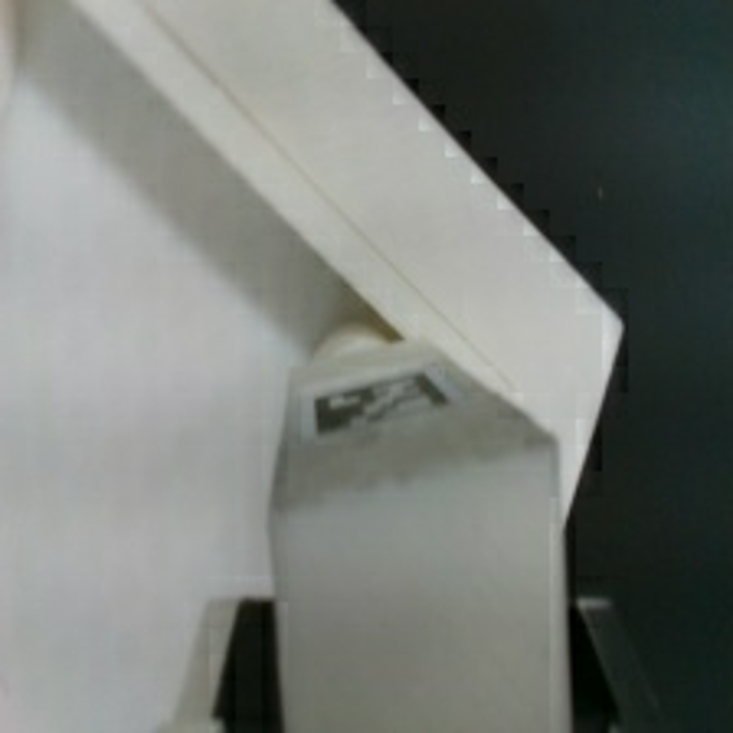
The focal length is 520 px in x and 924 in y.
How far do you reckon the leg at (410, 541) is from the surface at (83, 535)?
Approx. 114 millimeters.
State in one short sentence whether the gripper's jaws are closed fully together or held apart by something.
The jaws are held apart by something between them.
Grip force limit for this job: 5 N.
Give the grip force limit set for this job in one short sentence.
The grip force limit is 5 N.
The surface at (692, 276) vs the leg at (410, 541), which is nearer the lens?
The leg at (410, 541).
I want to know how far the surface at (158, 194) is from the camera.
Approx. 135 millimeters.
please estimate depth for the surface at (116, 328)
Approx. 136 millimeters.
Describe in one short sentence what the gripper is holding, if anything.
The gripper is holding a white block-like part with a black-and-white marker on it.
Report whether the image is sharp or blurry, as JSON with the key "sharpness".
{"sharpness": "blurry"}
